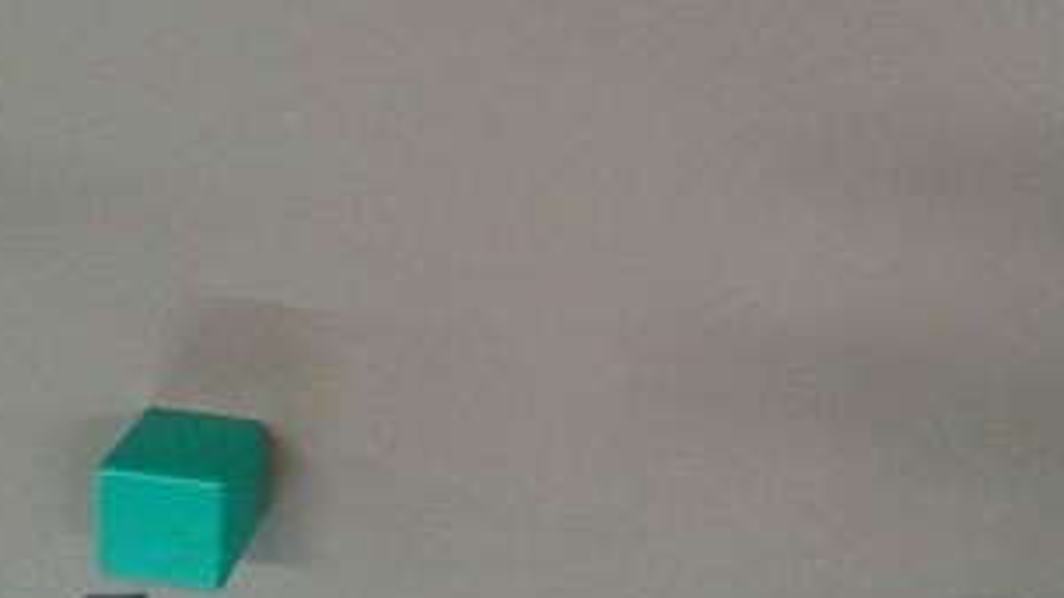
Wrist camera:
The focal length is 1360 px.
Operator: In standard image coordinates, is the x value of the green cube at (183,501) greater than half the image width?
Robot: No
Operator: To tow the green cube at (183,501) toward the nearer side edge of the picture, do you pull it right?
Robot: No
